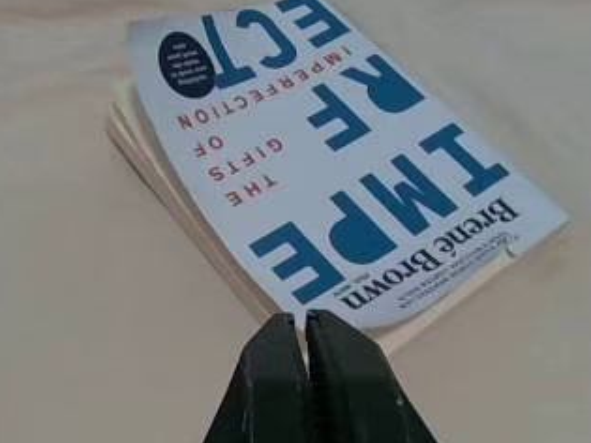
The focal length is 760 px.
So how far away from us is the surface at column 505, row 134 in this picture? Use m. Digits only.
0.393
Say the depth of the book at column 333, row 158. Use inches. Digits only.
14.6
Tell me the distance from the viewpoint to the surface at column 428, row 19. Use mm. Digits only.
440
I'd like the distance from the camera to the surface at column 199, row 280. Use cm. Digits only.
36.5
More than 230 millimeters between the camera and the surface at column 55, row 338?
Yes
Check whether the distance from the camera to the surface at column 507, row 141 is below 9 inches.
No
